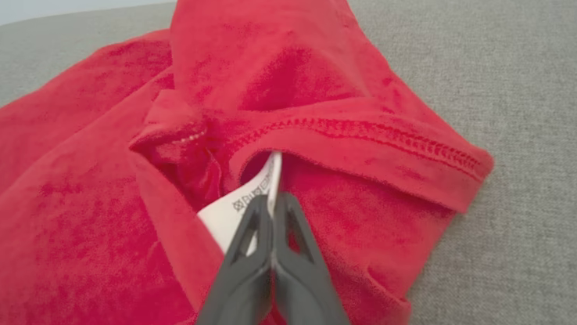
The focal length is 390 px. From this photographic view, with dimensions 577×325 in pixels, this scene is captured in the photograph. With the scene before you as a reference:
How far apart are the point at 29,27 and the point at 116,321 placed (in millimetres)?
463

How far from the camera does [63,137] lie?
0.627ft

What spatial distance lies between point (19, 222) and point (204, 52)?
10.2 centimetres

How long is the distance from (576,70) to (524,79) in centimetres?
2.6

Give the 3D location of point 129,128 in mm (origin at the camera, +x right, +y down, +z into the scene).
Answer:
(-71, -15, 175)

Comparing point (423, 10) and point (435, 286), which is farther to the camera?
point (423, 10)

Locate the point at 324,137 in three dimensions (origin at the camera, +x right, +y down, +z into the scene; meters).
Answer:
(0.012, -0.008, 0.126)

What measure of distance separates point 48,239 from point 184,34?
106 mm

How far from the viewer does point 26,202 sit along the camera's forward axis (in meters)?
0.15

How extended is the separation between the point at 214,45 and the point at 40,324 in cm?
12.9

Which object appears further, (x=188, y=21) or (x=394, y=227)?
(x=188, y=21)

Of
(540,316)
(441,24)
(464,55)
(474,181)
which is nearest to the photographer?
(540,316)

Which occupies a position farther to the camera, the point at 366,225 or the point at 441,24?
the point at 441,24

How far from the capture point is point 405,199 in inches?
5.14

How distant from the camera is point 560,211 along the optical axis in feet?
0.45

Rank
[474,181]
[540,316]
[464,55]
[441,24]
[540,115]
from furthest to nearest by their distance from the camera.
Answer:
[441,24]
[464,55]
[540,115]
[474,181]
[540,316]

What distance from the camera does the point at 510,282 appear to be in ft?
0.41

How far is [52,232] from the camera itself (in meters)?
0.14

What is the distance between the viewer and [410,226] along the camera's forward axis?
12.8 cm

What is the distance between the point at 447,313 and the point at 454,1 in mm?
235

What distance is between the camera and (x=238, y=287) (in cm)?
7.5

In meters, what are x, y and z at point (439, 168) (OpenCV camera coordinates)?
(0.052, 0.002, 0.131)

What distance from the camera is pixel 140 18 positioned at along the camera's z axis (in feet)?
1.31
